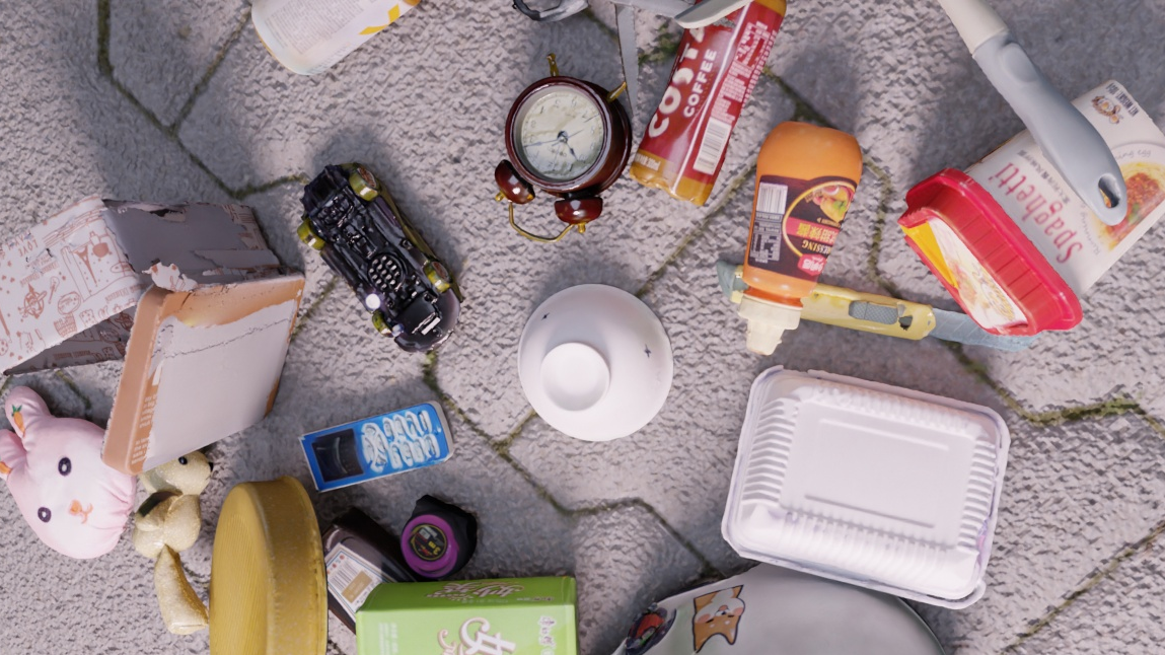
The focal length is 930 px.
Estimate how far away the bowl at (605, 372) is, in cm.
66.0
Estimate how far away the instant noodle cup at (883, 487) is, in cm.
60.5
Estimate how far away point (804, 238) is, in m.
0.57
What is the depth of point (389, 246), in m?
0.67
